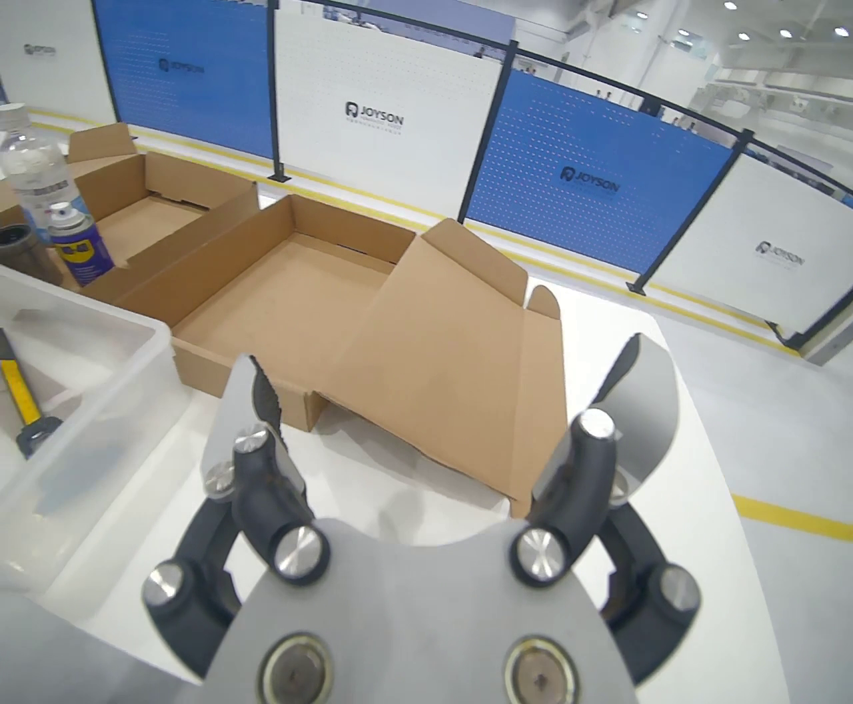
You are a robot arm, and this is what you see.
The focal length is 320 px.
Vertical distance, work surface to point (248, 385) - 21.1cm.
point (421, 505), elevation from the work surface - 0.0cm.
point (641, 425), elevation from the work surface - 23.9cm.
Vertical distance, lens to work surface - 30.1cm.
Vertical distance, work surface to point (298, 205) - 4.9cm.
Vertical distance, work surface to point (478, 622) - 23.6cm.
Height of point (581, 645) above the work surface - 24.0cm.
